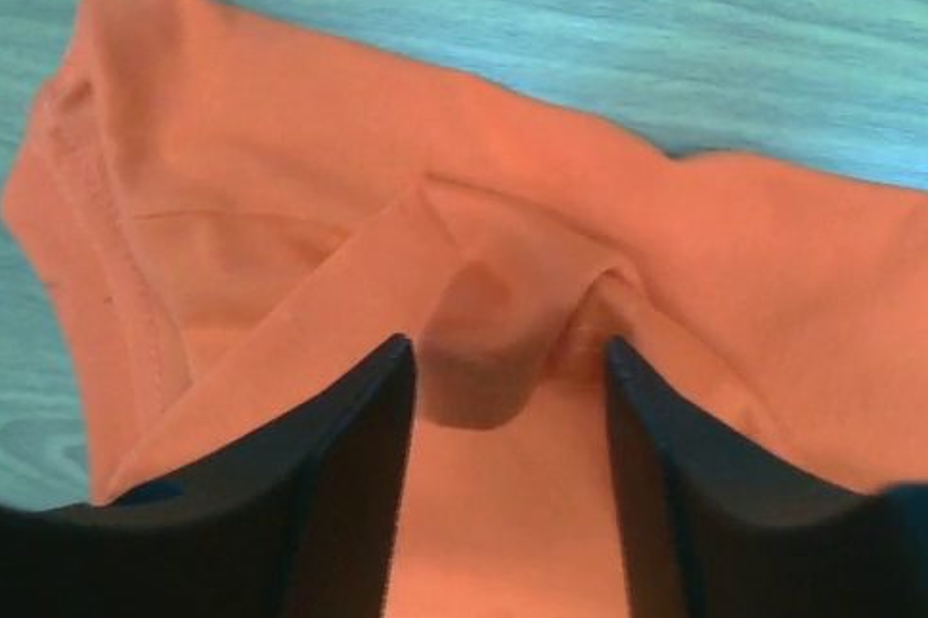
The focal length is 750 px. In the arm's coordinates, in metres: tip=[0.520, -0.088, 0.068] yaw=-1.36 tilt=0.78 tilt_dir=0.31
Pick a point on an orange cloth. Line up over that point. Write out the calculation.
Orange cloth: pixel (249, 194)
Spot straight below the gripper: (522, 326)
Offset right in the picture ≈ -0.072 m
Offset up in the picture ≈ 0.032 m
Picture right, in the arm's axes = (cos(yaw), sin(yaw)) = (cos(-1.36), sin(-1.36)) = (0.209, -0.978)
Picture up, in the arm's axes = (-sin(yaw), cos(yaw)) = (0.978, 0.209)
Move = offset right · picture right + offset up · picture up = -0.072 · (0.209, -0.978) + 0.032 · (0.978, 0.209) = (0.016, 0.077) m
New position = tip + move = (0.520, -0.088) + (0.016, 0.077) = (0.536, -0.011) m
Length of the move = √(0.016² + 0.077²) = 0.079 m
Lined up before moving (within 0.02 m)? 0.079 ≥ 0.02, so no
